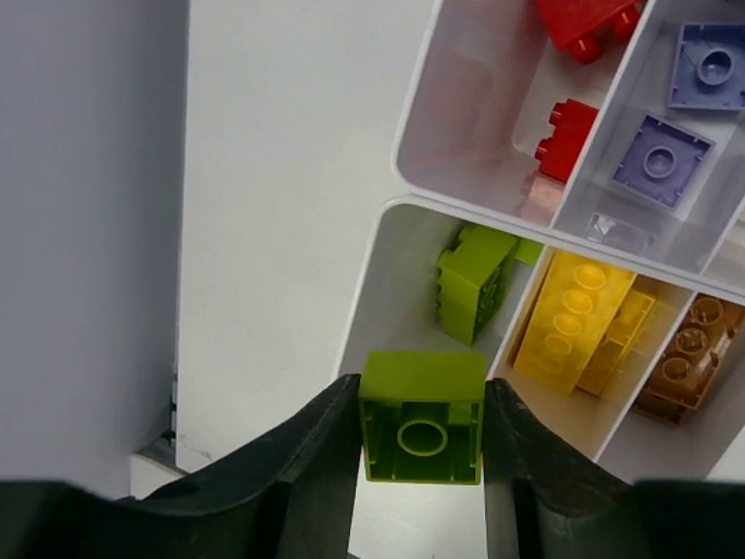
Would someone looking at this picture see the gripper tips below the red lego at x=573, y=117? yes
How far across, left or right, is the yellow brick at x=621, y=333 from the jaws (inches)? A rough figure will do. right by 3
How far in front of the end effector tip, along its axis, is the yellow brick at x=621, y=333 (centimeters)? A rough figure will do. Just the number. 7
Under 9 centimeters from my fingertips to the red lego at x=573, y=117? no
